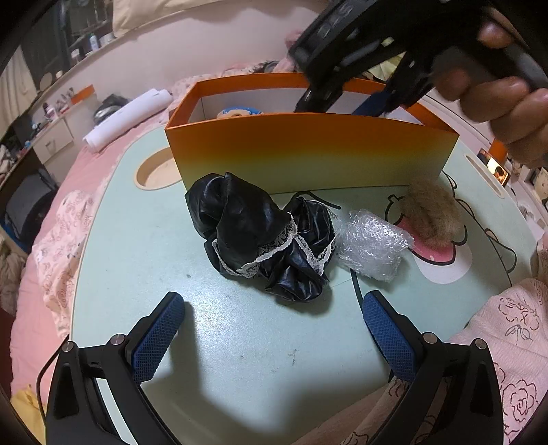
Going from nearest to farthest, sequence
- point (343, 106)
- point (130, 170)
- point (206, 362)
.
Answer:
point (206, 362) → point (130, 170) → point (343, 106)

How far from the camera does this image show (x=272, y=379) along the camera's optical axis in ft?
0.295

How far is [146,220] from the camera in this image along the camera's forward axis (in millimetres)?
152

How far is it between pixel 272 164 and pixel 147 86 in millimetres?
1430

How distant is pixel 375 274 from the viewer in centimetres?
11.3

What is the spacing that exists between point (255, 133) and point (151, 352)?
124mm

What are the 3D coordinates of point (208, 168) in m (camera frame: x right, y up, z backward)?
(-0.045, 0.043, -0.134)

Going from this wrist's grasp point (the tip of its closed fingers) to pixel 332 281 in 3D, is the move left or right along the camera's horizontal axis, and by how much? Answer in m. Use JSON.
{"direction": "right", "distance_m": 0.036}

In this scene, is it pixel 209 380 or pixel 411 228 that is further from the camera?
pixel 411 228

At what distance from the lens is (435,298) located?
0.109 m

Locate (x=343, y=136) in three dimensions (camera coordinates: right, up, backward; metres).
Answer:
(0.047, 0.065, -0.126)

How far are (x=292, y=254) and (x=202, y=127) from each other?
8.7cm

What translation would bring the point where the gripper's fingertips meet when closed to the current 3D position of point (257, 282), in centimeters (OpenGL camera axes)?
(-0.9, 0.5, 0.8)

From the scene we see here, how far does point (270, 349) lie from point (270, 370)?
12 mm

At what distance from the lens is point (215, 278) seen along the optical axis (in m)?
0.124

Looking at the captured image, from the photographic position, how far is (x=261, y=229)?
96 mm

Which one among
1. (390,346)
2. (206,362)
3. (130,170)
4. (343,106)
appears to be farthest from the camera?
(343,106)

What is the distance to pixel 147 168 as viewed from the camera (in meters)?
0.205

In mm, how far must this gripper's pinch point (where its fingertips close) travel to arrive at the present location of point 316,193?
83

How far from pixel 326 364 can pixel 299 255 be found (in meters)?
0.061

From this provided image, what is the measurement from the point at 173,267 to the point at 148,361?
0.244 ft

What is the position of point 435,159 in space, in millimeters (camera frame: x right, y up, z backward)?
(156, 71, -150)

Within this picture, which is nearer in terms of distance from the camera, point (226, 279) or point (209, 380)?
point (209, 380)

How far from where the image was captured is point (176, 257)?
0.132 metres

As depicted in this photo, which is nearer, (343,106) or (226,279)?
(226,279)

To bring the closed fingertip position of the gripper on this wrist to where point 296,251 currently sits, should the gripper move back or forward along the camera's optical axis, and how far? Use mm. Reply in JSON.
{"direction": "back", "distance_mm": 26}

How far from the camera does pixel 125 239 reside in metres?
0.141
